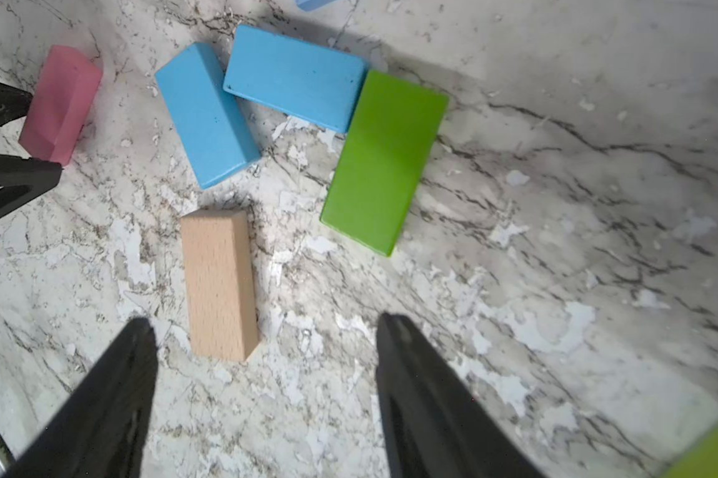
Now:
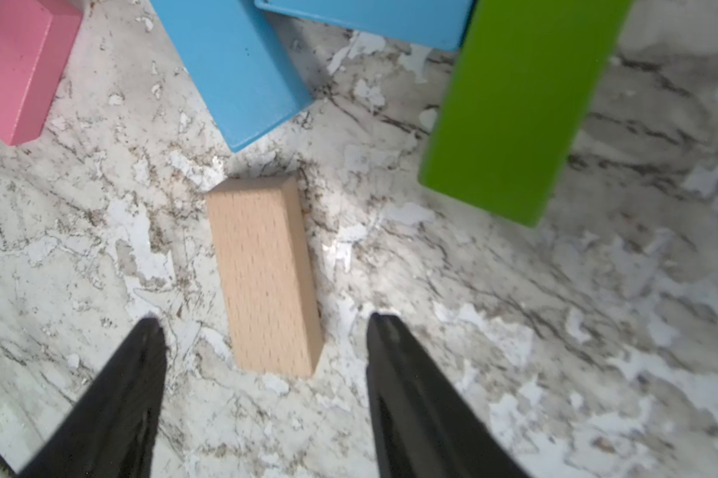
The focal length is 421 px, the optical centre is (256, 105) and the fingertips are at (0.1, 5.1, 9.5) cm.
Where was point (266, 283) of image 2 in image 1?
[217, 287]
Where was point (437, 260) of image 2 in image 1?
[338, 281]
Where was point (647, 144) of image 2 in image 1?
[468, 207]
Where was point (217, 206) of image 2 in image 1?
[187, 228]
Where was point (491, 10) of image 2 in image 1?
[364, 111]
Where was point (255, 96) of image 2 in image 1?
[217, 151]
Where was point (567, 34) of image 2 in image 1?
[406, 131]
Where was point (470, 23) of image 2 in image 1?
[352, 117]
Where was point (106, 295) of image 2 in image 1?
[102, 295]
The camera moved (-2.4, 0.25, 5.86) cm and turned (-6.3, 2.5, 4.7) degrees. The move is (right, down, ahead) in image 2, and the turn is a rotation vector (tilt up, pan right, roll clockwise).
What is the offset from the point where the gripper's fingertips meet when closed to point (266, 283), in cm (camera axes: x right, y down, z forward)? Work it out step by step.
Match in image 1: (217, 287)
Lens distortion: small
Without the rotation = (217, 287) rotated by (6.3, -2.5, -4.7) degrees = (213, 238)
Shift in x = 213 - 266 = -53 px
Pixels from centre = 213 - 256 = -43 px
Depth = (focal length * move right - pixels from centre * move ahead) / shift = (421 * (-2.4) - (-43) * 5.86) / (-53) = (-1010.4 - (-251.98)) / (-53) = -758.42 / (-53) = 14.3 cm
Right of the camera: about 0.3 cm
Down from the camera: about 5.7 cm
Offset = (right, down, depth) - fingertips = (0.3, 5.7, 14.3) - (0.1, 5.1, 9.5) = (0.2, 0.6, 4.8) cm
Is that point where the fingertips would close? no
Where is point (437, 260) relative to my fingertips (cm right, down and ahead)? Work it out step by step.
Match in image 1: (338, 281)
Lens distortion: small
Without the rotation = (338, 281) rotated by (6.3, -2.5, -4.7) degrees = (328, 222)
Shift in x = 328 - 437 = -109 px
Pixels from centre = 328 - 256 = 72 px
Depth = (focal length * move right - pixels from centre * move ahead) / shift = (421 * (-2.4) - 72 * 5.86) / (-109) = (-1010.4 - 421.92) / (-109) = -1432.32 / (-109) = 13.1 cm
Right of the camera: about 5.6 cm
Down from the camera: about 4.5 cm
Offset = (right, down, depth) - fingertips = (5.6, 4.5, 13.1) - (0.1, 5.1, 9.5) = (5.5, -0.6, 3.6) cm
Is that point where the fingertips would close? no
